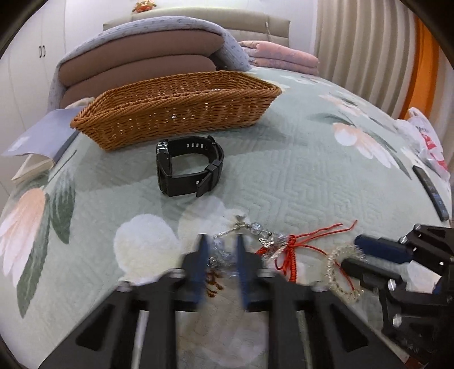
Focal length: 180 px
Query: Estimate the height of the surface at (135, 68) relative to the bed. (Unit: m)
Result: ~0.081 m
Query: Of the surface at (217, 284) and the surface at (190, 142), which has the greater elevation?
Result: the surface at (190, 142)
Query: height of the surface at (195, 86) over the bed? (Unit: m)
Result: ~0.037 m
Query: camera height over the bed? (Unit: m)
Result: ~0.115 m
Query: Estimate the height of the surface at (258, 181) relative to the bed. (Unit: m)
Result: ~0.000 m
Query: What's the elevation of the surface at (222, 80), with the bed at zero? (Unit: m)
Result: ~0.044 m
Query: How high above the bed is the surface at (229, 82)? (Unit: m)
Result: ~0.042 m
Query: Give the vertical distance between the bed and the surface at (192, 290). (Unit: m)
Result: ~0.032 m
